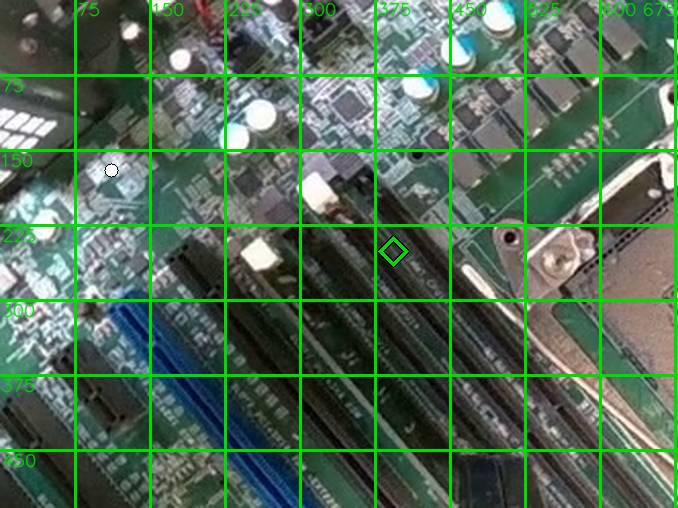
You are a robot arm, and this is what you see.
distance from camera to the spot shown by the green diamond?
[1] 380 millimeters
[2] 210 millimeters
[2]

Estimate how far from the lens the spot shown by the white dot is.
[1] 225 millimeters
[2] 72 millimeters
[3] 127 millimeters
[1]

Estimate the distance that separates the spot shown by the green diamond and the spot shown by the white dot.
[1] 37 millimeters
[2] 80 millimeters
[2]

